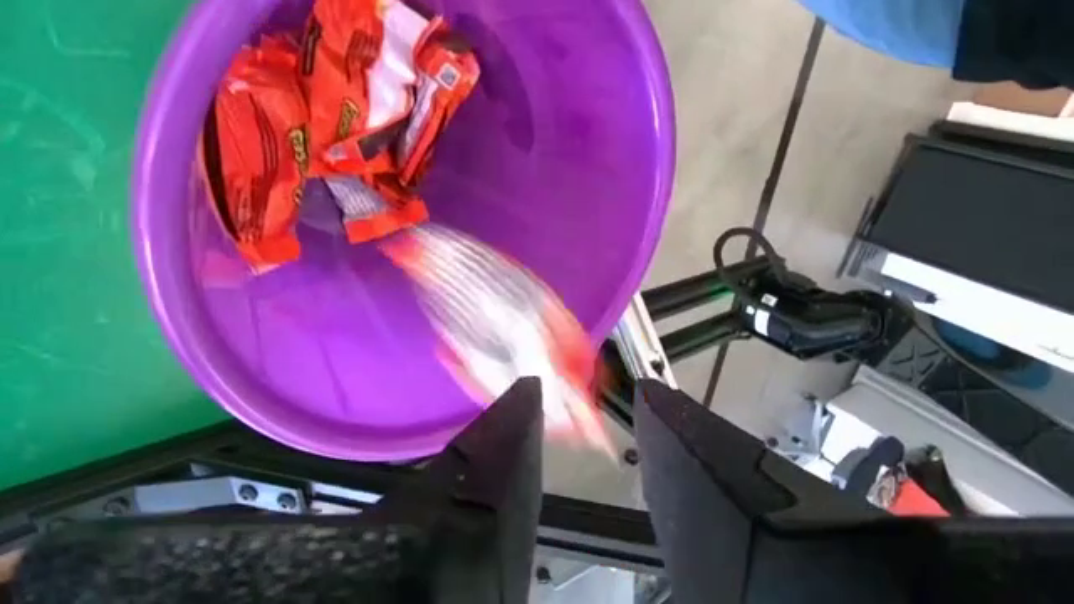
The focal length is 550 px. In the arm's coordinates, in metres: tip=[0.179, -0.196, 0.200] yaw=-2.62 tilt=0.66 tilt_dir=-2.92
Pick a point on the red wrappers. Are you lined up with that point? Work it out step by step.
Red wrappers: pixel (328, 116)
Where the gripper would land if it went straight down: (332, 196)
Error right in the image ≈ 0.001 m
Error up in the image ≈ 0.033 m
Image right, in the arm's axes = (cos(yaw), sin(yaw)) = (cos(-2.62), sin(-2.62)) = (-0.867, -0.498)
Image up, in the arm's axes = (-sin(yaw), cos(yaw)) = (0.498, -0.867)
Move = error right × image right + error up × image up = 0.001 × (-0.867, -0.498) + 0.033 × (0.498, -0.867) = (0.016, -0.029) m
Target = tip + move = (0.179, -0.196) + (0.016, -0.029) = (0.195, -0.225) m
Length of the move = √(0.016² + (-0.029)²) = 0.033 m
Lined up (within 0.02 m)? 0.033 ≥ 0.02, so no
